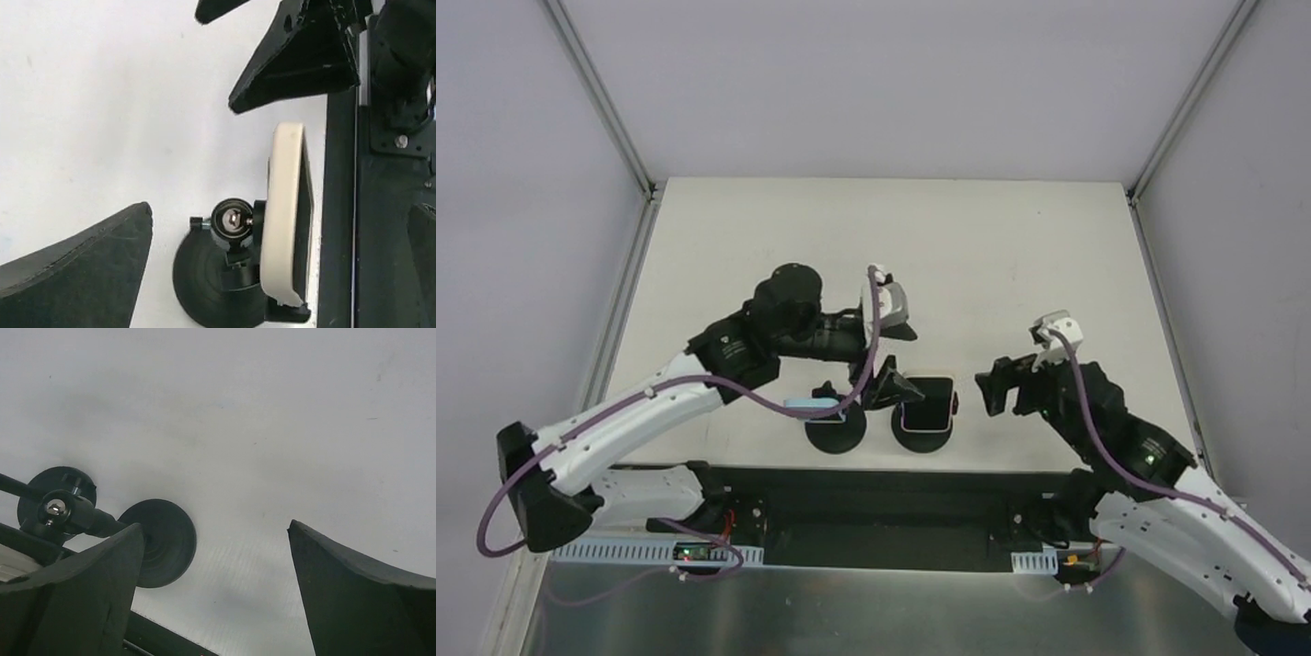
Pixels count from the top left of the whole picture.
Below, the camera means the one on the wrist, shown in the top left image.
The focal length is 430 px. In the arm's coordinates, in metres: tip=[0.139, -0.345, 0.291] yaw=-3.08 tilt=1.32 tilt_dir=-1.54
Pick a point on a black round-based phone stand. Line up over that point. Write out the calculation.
Black round-based phone stand: at (210, 282)
Going straight down, the gripper lands at: (247, 306)
Error right in the picture ≈ -0.035 m
Error up in the picture ≈ 0.020 m
Picture right, in the arm's axes = (cos(yaw), sin(yaw)) = (cos(-3.08), sin(-3.08)) = (-0.998, -0.062)
Picture up, in the arm's axes = (-sin(yaw), cos(yaw)) = (0.062, -0.998)
Move = error right · picture right + error up · picture up = -0.035 · (-0.998, -0.062) + 0.020 · (0.062, -0.998) = (0.036, -0.018) m
New position = tip + move = (0.139, -0.345) + (0.036, -0.018) = (0.175, -0.363) m
Length of the move = √(0.036² + (-0.018)²) = 0.040 m
Lined up before moving (within 0.02 m)? 0.040 ≥ 0.02, so no
